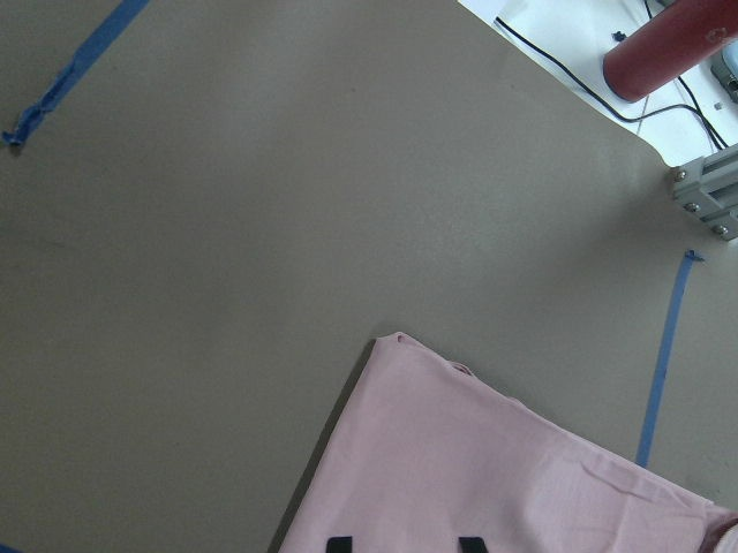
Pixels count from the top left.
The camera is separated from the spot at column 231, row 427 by 253 millimeters.
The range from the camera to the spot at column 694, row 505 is 355 millimeters.
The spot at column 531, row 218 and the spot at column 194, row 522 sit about 266 millimeters from each other.
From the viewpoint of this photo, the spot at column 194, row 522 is 238 millimeters away.
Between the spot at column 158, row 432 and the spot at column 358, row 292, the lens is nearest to the spot at column 158, row 432.
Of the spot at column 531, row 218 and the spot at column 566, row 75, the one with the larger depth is the spot at column 566, row 75.
